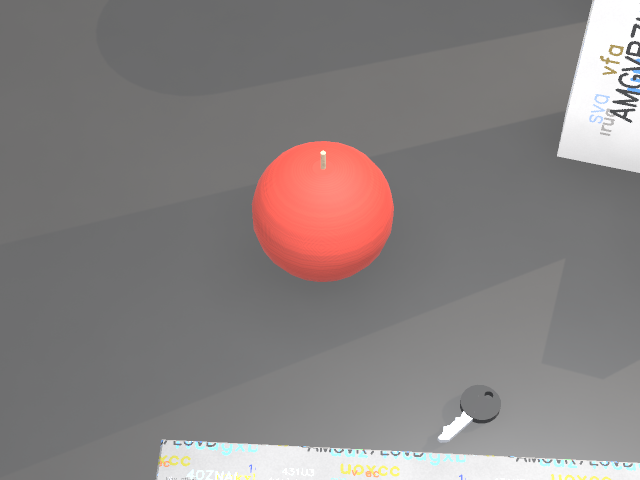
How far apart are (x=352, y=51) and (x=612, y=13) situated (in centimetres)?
17.9

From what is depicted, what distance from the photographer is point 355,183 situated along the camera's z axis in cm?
53.5

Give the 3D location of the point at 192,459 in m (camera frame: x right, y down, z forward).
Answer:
(-0.048, 0.083, 0.438)

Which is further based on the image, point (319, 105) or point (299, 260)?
point (319, 105)

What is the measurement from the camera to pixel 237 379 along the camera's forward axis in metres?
0.540

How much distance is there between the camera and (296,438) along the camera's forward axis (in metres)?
0.521

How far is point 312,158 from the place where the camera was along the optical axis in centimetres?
54.2

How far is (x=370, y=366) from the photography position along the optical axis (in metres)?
0.544

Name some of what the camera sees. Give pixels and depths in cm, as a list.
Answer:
- key (473, 410): 52.6 cm

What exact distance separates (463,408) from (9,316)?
0.728 feet

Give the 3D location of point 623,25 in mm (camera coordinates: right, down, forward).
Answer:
(144, -102, 549)

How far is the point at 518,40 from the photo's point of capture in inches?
27.00

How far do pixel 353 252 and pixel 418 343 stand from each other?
0.056 metres

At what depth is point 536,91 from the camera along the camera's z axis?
0.659 m

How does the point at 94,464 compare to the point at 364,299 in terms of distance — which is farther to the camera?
the point at 364,299

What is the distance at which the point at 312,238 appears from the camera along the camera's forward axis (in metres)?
0.531

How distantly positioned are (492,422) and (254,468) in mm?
137

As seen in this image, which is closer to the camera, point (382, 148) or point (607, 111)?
point (607, 111)
